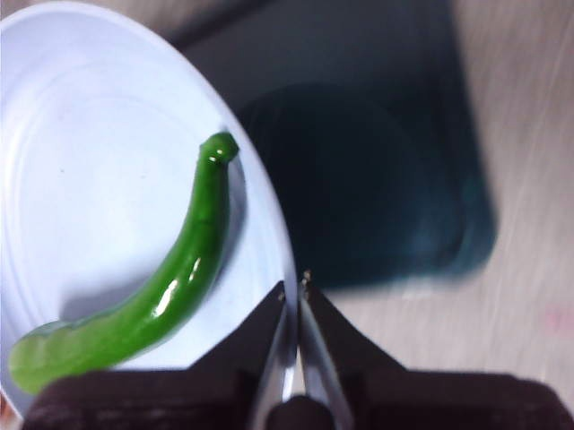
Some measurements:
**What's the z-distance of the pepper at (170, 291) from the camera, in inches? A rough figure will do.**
That's 6in.

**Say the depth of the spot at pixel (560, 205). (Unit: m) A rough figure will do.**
0.16m, roughly.

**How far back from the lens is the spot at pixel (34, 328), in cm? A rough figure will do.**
Maybe 20cm.

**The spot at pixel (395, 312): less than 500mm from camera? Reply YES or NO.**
YES

